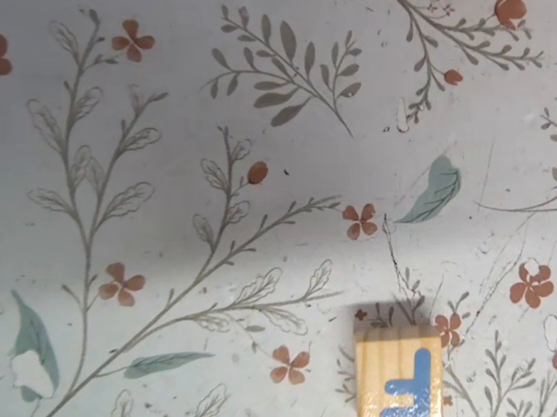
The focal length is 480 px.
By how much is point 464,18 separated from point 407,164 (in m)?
0.052

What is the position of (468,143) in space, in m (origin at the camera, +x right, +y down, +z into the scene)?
(0.068, -0.022, 0.164)

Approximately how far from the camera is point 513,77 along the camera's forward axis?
160mm

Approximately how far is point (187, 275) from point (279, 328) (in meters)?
0.036

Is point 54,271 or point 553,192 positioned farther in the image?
point 54,271

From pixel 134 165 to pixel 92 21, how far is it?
0.045m

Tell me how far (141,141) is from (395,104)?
0.283 ft

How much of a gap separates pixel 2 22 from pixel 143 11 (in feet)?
0.141

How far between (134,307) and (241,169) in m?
0.057

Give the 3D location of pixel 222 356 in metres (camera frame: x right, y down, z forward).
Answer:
(-0.018, 0.049, 0.178)

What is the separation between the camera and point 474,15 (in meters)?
0.161

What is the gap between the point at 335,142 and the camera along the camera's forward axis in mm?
169

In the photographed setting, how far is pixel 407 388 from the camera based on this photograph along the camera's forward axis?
157 mm

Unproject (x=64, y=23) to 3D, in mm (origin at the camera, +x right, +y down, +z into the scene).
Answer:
(-65, -55, 176)

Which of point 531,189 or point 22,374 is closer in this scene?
point 531,189

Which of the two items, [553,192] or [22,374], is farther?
[22,374]

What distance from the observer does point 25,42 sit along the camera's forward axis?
0.178m

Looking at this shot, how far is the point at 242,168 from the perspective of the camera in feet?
0.567

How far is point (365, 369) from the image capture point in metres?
0.158

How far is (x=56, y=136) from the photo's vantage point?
7.04 inches

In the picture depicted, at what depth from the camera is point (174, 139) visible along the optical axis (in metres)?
0.175
